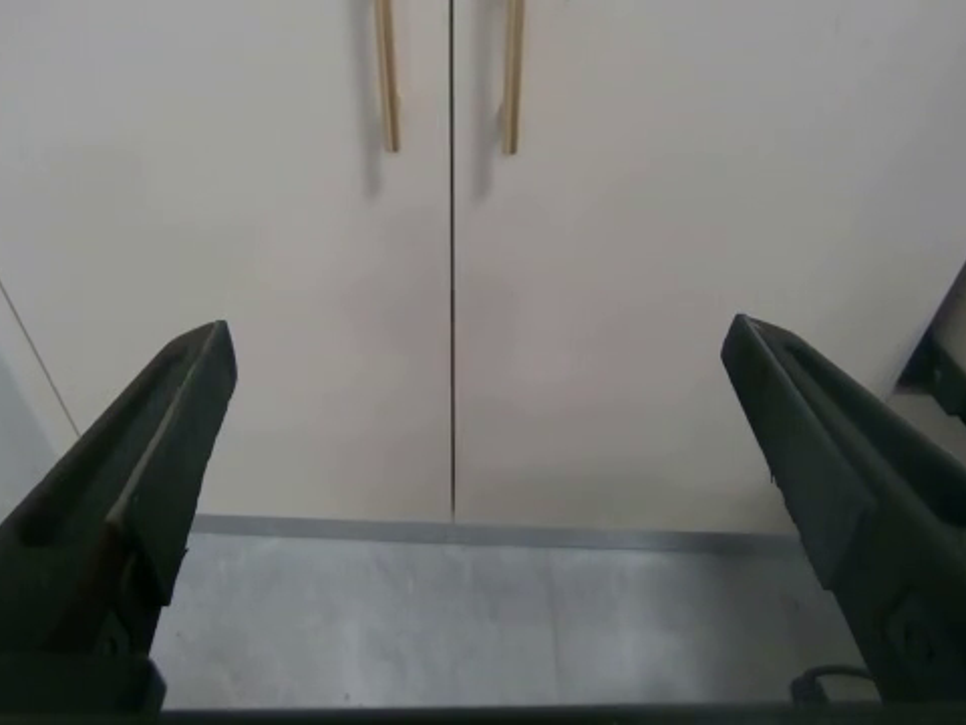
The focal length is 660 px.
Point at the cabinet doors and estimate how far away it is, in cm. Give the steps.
Pixel: (598, 301)
Edge pixels: (455, 266), (960, 266)
Size in the image = 960 - 455 = 505 px
Actual size ~ 41.4 cm
Depth = focal length * actual size / size in the image = 660 * 41.4 / 505 = 54.1 cm
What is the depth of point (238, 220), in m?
0.545
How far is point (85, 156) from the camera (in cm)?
51.4
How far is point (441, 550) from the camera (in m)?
0.893
